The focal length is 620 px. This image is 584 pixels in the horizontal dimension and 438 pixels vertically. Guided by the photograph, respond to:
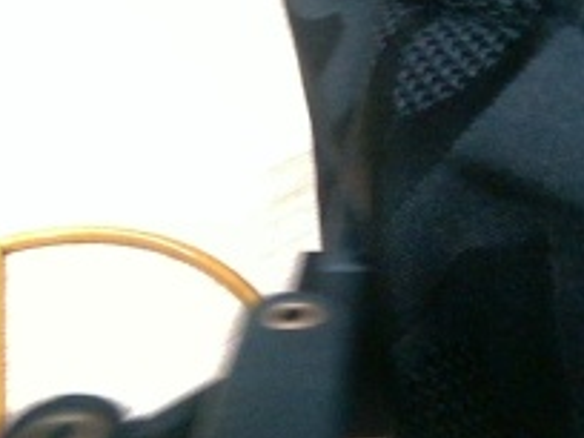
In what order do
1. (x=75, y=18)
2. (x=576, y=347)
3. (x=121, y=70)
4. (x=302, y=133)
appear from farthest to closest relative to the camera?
1. (x=75, y=18)
2. (x=121, y=70)
3. (x=302, y=133)
4. (x=576, y=347)

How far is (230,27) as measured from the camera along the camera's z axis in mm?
310

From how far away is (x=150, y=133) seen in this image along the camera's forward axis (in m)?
0.262

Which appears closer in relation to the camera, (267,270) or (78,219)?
(267,270)

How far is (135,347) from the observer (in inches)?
7.75

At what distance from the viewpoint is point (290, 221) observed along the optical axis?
0.736 feet

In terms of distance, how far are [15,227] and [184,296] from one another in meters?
0.071

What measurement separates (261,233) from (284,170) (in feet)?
0.104

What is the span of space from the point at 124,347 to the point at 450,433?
0.450ft

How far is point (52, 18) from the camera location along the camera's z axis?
1.071ft

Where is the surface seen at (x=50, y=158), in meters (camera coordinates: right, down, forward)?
(-0.092, -0.024, 0.257)

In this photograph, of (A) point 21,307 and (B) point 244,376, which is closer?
(B) point 244,376

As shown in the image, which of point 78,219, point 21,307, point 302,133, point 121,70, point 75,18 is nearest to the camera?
point 21,307

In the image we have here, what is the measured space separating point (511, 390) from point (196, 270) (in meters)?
0.154

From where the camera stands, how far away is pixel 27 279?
0.714ft

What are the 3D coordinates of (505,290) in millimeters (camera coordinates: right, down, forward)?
(24, 8, 67)

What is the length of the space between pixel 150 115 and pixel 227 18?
0.078 meters

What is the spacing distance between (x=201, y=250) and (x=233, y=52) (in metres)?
0.116

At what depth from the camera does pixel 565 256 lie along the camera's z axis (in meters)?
0.060

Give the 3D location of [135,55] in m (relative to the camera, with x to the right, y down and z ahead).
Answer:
(-0.071, -0.076, 0.299)

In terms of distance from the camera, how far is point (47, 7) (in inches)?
13.14

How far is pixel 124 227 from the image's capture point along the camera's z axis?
0.229 meters

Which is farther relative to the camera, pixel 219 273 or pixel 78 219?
pixel 78 219
